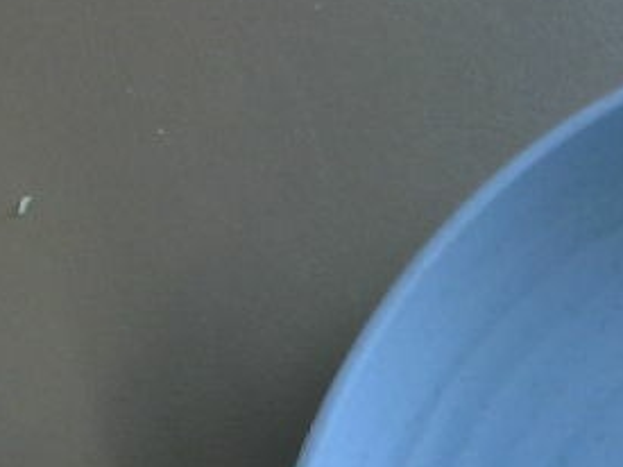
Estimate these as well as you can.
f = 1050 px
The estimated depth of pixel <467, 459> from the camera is 0.178 m.
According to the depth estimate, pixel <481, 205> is 0.169 m from the camera.
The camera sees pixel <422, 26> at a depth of 0.197 m.
